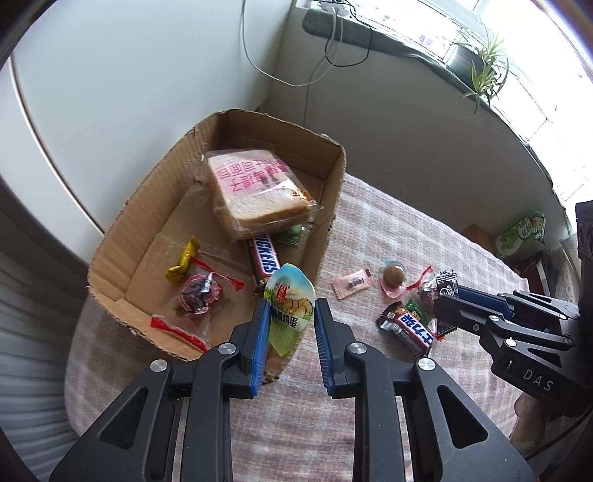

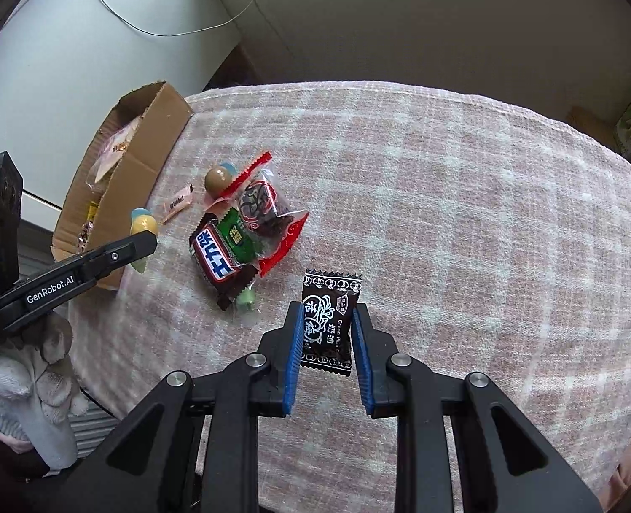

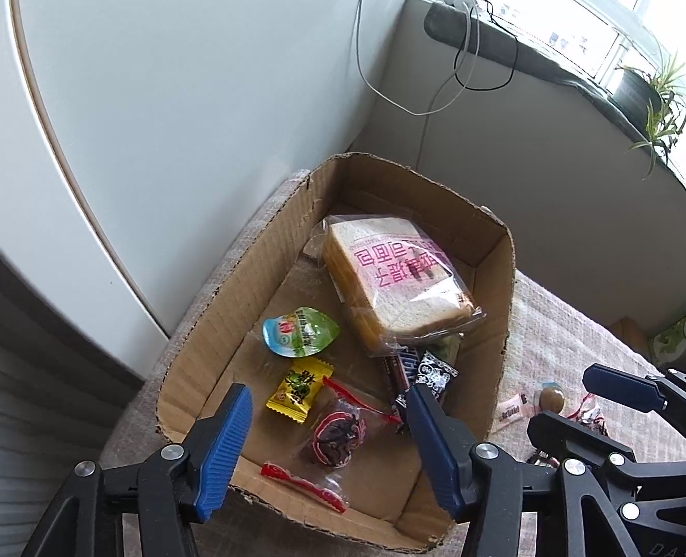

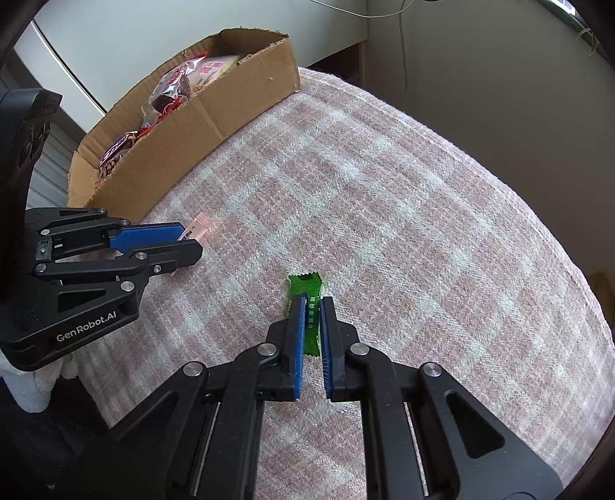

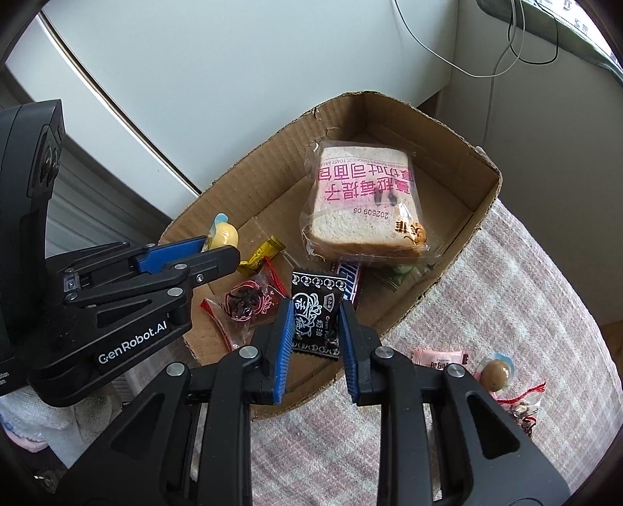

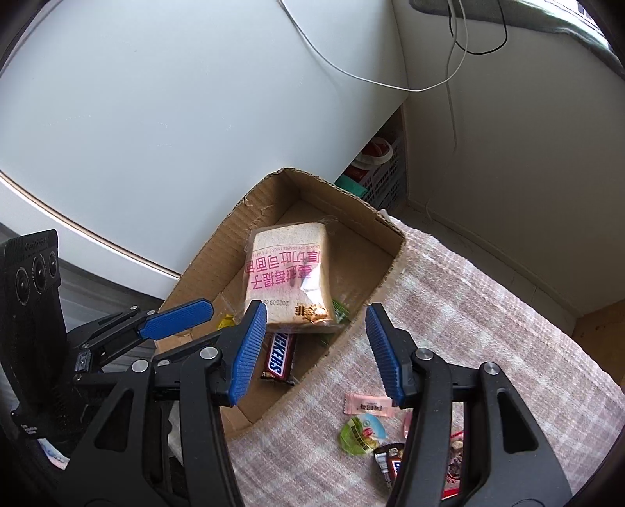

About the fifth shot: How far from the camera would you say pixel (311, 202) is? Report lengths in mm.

about 177 millimetres

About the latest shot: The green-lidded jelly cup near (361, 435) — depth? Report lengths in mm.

about 161 millimetres

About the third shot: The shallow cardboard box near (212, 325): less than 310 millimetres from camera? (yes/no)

yes

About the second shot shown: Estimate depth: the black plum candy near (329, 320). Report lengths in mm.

about 116 millimetres

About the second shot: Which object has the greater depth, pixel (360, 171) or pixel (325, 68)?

pixel (325, 68)

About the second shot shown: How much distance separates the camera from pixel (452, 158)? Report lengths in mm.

about 171 millimetres

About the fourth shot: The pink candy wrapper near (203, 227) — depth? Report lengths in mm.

about 164 millimetres

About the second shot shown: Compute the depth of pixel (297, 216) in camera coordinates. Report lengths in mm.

about 167 millimetres

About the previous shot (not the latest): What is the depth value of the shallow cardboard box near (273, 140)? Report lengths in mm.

about 197 millimetres

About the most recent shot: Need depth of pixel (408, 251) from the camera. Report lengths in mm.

about 231 millimetres

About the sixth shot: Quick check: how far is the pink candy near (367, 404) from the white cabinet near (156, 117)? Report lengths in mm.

about 343 millimetres

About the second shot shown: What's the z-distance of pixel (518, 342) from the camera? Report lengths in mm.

about 129 millimetres

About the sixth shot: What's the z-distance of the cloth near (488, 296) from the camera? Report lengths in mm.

about 184 millimetres

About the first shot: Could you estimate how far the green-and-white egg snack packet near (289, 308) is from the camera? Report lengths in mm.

about 110 millimetres

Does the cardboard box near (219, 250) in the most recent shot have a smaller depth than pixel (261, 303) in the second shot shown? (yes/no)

no

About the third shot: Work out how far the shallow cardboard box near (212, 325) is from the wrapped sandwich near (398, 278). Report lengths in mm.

about 120 millimetres

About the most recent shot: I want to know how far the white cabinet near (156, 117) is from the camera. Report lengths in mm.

about 177 millimetres

